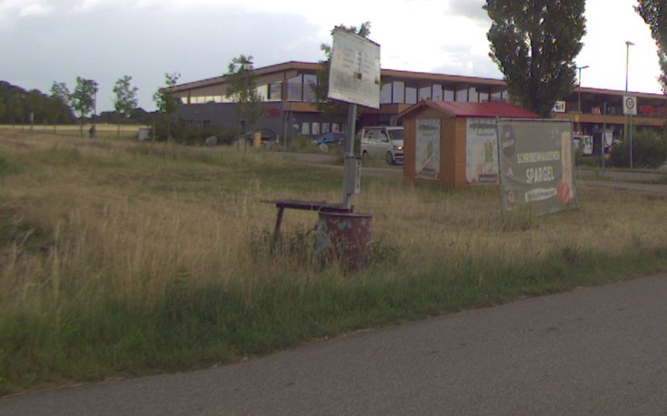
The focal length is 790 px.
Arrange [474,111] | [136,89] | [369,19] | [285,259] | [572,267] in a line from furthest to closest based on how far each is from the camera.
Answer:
[136,89] > [369,19] > [474,111] > [572,267] > [285,259]

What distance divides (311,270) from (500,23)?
2369cm

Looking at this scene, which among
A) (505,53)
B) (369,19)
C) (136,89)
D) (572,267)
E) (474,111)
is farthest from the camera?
(136,89)

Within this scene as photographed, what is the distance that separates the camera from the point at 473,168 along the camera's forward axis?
21.7 meters

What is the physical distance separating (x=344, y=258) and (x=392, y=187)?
47.9 ft

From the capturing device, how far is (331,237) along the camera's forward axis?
8362 millimetres

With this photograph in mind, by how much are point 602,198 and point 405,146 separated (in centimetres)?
679

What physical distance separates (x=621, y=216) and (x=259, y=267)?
8.24 metres

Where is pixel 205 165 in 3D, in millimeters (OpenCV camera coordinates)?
(-4962, -1674, 32801)

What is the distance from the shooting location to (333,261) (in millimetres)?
7145

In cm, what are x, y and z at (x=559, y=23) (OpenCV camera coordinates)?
(838, -660, 2830)

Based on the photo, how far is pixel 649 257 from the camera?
8.87 metres

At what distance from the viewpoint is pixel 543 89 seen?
93.9 feet

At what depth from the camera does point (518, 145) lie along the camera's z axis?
14044 millimetres

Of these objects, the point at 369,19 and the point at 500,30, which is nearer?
the point at 500,30

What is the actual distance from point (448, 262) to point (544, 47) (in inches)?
869

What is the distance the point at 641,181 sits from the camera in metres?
22.5

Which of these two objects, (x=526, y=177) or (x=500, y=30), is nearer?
(x=526, y=177)

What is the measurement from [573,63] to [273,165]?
12.3 meters

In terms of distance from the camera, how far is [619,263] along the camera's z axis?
8475mm

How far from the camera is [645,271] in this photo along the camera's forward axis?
8.28 meters

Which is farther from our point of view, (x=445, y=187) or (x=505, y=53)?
(x=505, y=53)

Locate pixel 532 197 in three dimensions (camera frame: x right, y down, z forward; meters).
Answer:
(3.57, -0.17, 13.97)
